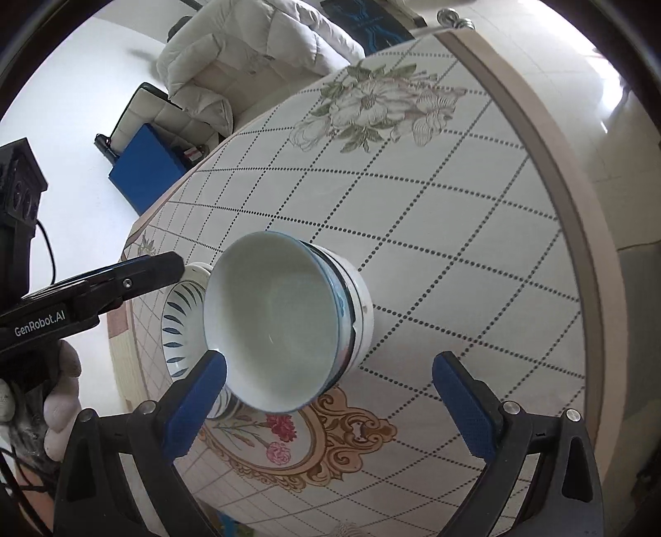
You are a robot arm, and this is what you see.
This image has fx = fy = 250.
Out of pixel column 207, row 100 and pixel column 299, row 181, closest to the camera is pixel column 299, row 181.
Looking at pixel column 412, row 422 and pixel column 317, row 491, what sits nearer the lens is pixel column 412, row 422.
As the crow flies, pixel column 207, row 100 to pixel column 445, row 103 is 32.2 inches.
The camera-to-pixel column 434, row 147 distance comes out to 7.4 inches.
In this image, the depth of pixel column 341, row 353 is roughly 5.1 inches.
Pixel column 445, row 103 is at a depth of 7.1 inches.
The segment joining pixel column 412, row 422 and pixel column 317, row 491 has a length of 6.6 inches.
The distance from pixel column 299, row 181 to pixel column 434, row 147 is 5.6 inches.
